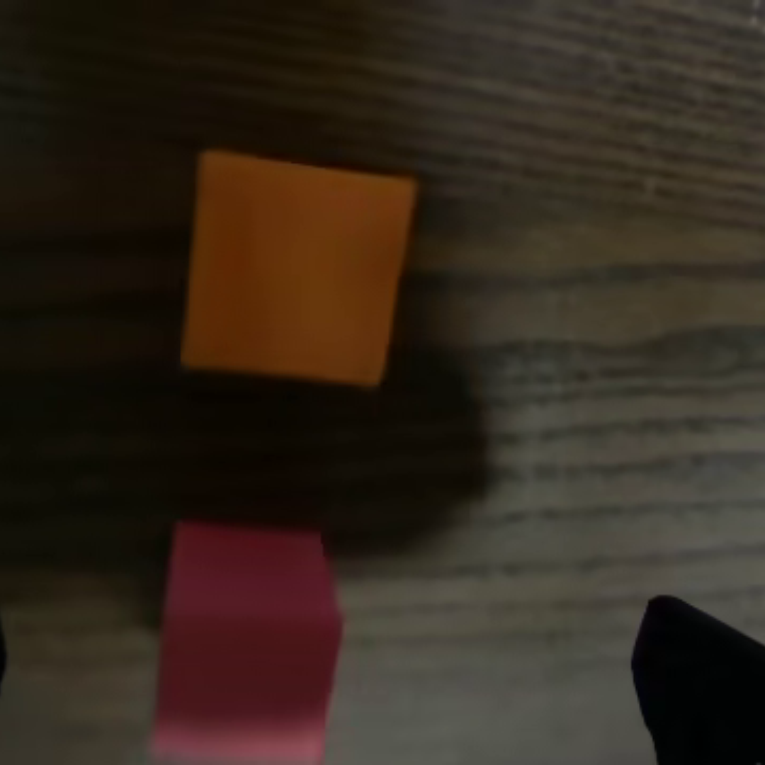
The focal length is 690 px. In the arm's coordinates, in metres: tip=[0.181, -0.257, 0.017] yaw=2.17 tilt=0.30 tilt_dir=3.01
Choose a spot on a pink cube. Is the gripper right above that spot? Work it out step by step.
Pink cube: at (247, 636)
Where the gripper would land: (311, 639)
Error right in the image: about -0.009 m
Error up in the image: about 0.003 m
Image right, in the arm's axes = (cos(yaw), sin(yaw)) = (cos(2.17), sin(2.17)) = (-0.564, 0.826)
Image up, in the arm's axes = (-sin(yaw), cos(yaw)) = (-0.826, -0.564)
Move = error right * image right + error up * image up = -0.009 * (-0.564, 0.826) + 0.003 * (-0.826, -0.564) = (0.003, -0.009) m
New position = tip + move = (0.181, -0.257) + (0.003, -0.009) = (0.184, -0.266) m
Distance to move = sqrt(0.003^2 + (-0.009)^2) = 0.009 m
Lined up (within 0.02 m)? 0.009 < 0.02, so yes
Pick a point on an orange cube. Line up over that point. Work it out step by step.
Orange cube: at (292, 268)
Where the gripper would land: (311, 639)
Error right in the image: about -0.002 m
Error up in the image: about 0.051 m
Image right, in the arm's axes = (cos(yaw), sin(yaw)) = (cos(2.17), sin(2.17)) = (-0.564, 0.826)
Image up, in the arm's axes = (-sin(yaw), cos(yaw)) = (-0.826, -0.564)
Move = error right * image right + error up * image up = -0.002 * (-0.564, 0.826) + 0.051 * (-0.826, -0.564) = (-0.041, -0.030) m
New position = tip + move = (0.181, -0.257) + (-0.041, -0.030) = (0.140, -0.287) m
Distance to move = sqrt((-0.041)^2 + (-0.030)^2) = 0.051 m
Lined up before the move (within 0.02 m)? 0.051 >= 0.02, so no
